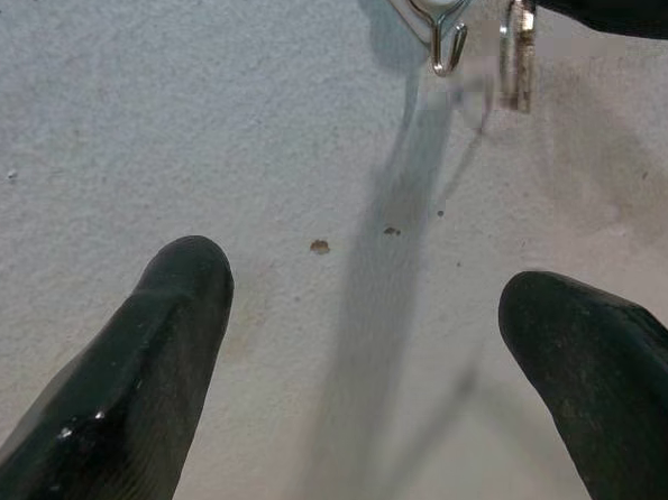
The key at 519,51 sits 7.4 inches from the camera.
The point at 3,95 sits 5.0 inches from the camera.
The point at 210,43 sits 5.6 inches from the camera.
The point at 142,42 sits 5.3 inches from the camera.
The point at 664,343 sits 2.6 inches from the camera.
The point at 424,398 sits 10.1 inches from the camera.
